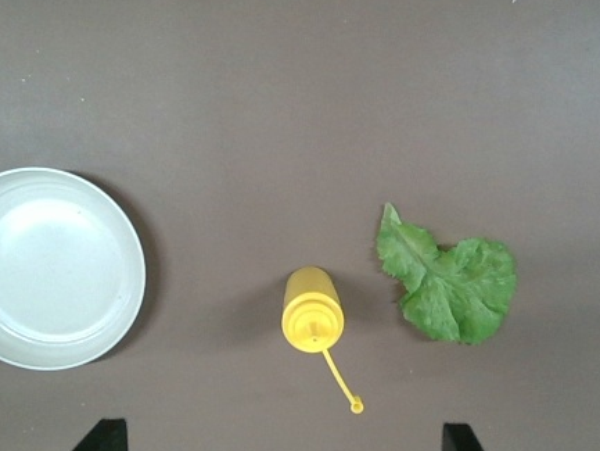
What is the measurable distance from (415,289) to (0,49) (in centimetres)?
46.7

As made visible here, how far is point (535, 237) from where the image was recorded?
54.2 cm

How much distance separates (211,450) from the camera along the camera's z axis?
56.7cm

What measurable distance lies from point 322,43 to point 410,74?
3.62 inches

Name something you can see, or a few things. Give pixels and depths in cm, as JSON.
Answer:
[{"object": "leaf", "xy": [448, 275], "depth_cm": 53.3}]

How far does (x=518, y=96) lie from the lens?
529 mm

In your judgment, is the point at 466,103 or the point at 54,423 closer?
the point at 466,103

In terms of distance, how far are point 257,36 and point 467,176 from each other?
0.250 meters

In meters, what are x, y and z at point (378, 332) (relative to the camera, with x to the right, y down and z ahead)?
(0.083, 0.111, 0.553)

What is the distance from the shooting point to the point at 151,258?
54.8 centimetres

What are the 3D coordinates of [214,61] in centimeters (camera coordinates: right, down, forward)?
(-8.3, -15.9, 52.9)

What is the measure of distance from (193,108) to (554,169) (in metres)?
0.369

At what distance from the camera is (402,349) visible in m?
0.554

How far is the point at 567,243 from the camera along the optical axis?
542 mm

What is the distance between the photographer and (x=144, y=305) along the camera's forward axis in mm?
553

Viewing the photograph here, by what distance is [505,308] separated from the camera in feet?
1.774
